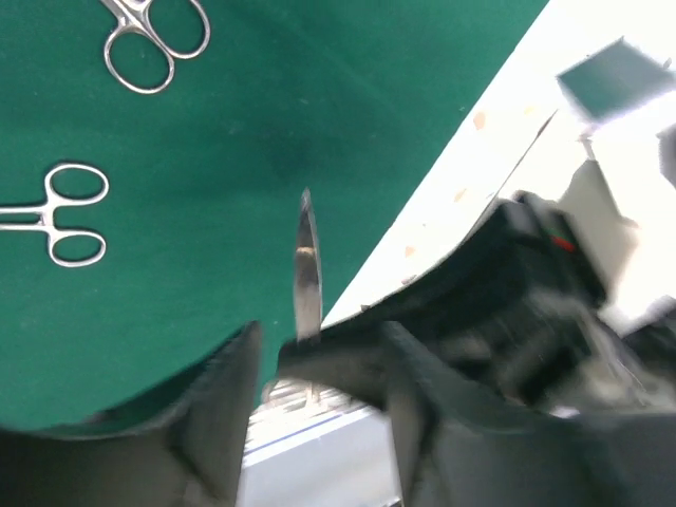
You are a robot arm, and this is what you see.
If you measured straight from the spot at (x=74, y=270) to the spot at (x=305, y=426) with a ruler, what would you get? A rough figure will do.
It's about 33cm.
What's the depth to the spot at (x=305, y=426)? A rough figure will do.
It's about 47cm away.
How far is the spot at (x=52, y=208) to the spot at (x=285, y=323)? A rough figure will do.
19cm or so.
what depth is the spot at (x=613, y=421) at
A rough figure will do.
The spot at (x=613, y=421) sits about 3cm away.
